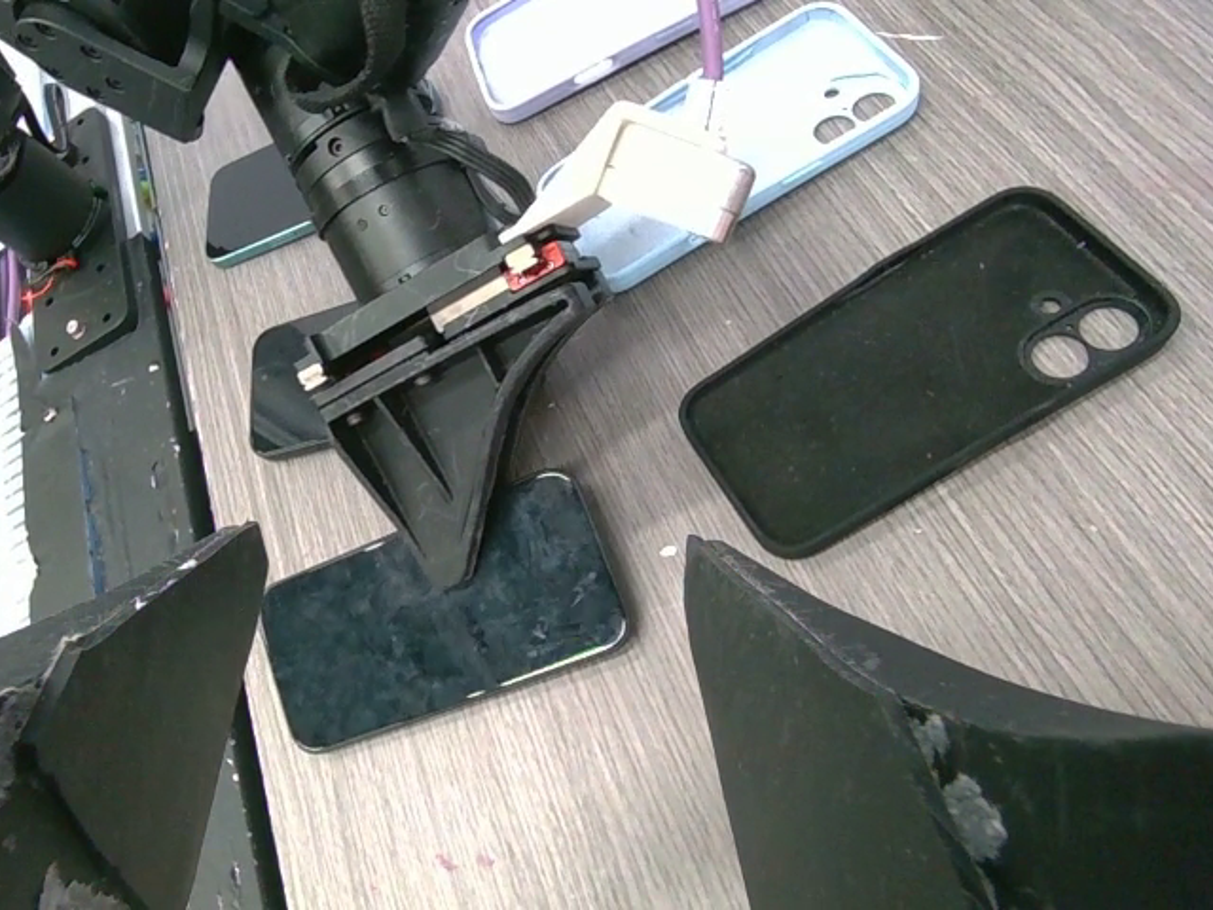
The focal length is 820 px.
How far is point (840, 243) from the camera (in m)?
0.320
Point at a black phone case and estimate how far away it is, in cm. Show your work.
Pixel: (897, 383)
Edges: (721, 483), (1118, 249)
Size in the image = √((1118 − 721)² + (483 − 249)²) = 461 px
True size ≈ 15.2 cm
Depth = focal length × true size / size in the image = 820 × 15.2 / 461 = 27.0 cm
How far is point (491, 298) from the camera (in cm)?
25.7
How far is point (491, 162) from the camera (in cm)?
28.2
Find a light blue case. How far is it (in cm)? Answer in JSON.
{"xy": [814, 65], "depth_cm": 35.0}
